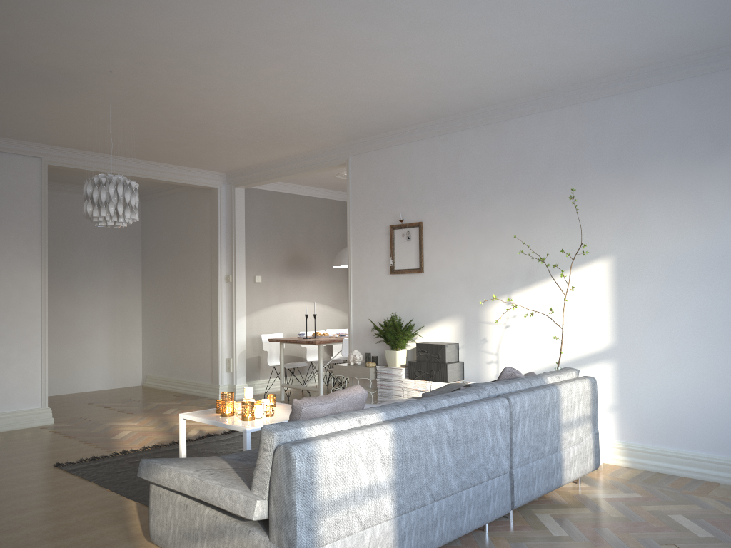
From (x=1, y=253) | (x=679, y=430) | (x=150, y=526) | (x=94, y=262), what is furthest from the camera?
(x=94, y=262)

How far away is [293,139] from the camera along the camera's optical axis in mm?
6211

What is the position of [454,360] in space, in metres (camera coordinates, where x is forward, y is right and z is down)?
(5.47, 0.77, 0.66)

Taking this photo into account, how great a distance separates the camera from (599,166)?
4.67 m

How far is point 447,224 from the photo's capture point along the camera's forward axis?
5.61 metres

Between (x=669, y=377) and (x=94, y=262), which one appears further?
(x=94, y=262)

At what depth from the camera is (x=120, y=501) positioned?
12.7ft

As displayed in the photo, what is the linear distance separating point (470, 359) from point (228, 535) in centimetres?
327

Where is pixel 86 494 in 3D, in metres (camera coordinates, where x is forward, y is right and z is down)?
(4.00, -1.76, 1.33)

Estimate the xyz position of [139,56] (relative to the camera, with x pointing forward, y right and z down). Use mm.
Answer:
(4045, -1444, -1457)

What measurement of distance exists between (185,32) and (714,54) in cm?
332

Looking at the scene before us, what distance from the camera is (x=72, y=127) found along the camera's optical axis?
568 centimetres

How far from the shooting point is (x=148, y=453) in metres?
5.03

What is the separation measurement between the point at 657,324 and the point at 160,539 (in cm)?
343

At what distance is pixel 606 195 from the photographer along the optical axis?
4634 millimetres

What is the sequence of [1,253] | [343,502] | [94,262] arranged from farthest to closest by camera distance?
[94,262] → [1,253] → [343,502]

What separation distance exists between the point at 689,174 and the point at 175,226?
638 centimetres

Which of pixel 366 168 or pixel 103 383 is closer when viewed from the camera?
pixel 366 168

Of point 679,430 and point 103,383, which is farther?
point 103,383

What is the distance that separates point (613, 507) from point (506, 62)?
2872 mm

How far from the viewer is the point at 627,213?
4527 millimetres

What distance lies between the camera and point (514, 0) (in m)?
3.35

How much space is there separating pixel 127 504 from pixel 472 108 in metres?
3.91
